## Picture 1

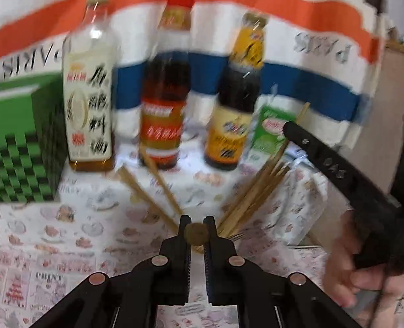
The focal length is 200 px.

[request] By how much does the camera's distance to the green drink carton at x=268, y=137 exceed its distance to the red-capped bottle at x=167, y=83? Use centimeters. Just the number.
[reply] 10.6
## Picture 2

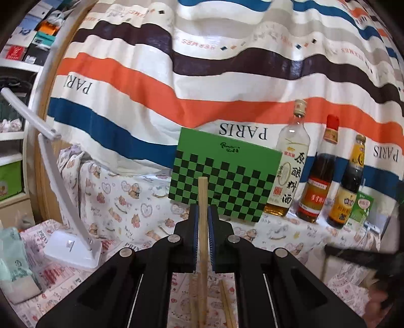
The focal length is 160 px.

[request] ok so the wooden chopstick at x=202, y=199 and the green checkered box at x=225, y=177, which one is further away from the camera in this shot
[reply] green checkered box
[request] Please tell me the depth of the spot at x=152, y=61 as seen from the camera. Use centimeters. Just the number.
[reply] 25.5
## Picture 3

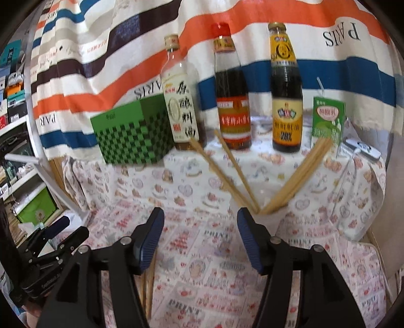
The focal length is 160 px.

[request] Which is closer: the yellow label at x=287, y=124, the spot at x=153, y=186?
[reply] yellow label at x=287, y=124
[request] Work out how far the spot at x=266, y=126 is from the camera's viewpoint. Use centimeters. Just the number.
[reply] 33.0
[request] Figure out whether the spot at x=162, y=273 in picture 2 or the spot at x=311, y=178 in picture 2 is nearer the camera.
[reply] spot at x=162, y=273 in picture 2
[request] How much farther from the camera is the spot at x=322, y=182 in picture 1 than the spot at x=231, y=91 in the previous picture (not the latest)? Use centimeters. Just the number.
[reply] 11.1
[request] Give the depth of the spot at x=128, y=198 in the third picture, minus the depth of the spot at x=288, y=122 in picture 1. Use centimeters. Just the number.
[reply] 22.7
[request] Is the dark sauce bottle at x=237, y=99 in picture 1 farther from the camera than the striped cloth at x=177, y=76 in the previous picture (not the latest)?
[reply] nope
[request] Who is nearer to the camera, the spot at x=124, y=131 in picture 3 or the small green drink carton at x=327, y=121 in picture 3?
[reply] small green drink carton at x=327, y=121 in picture 3
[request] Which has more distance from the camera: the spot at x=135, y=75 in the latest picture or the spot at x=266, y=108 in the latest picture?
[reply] spot at x=135, y=75 in the latest picture
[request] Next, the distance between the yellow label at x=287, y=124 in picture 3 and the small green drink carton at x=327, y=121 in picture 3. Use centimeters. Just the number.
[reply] 8.8
